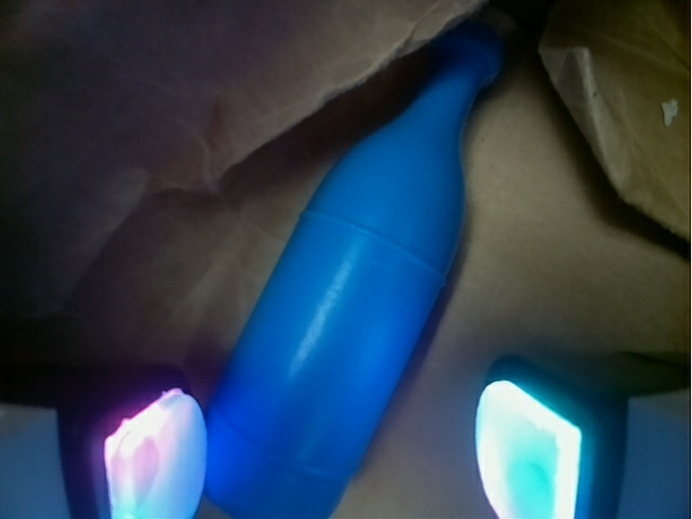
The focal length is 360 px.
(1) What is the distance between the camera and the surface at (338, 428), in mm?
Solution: 65mm.
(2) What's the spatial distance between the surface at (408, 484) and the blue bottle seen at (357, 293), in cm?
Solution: 4.8cm.
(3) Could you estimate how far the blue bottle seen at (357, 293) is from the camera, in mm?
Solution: 66mm.
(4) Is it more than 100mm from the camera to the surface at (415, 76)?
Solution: No.
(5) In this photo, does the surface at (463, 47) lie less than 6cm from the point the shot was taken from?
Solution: No.
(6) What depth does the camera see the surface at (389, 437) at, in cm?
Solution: 8.2cm.
